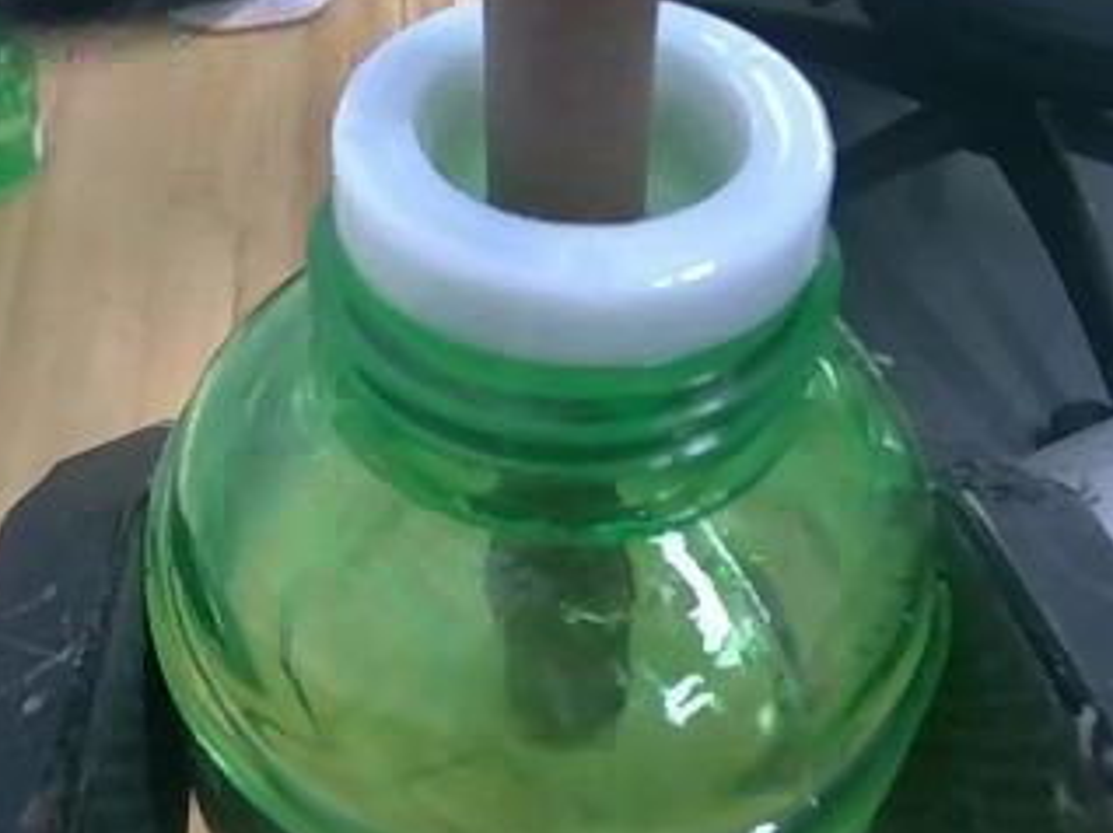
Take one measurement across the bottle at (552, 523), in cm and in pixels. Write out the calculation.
True size ≈ 4.3 cm
Opposite edges: (156, 635), (904, 425)
Size in the image = √((904 - 156)² + (635 - 425)²) = 777 px
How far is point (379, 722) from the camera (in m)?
0.065
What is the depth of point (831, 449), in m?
0.071
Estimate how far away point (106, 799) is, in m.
0.064
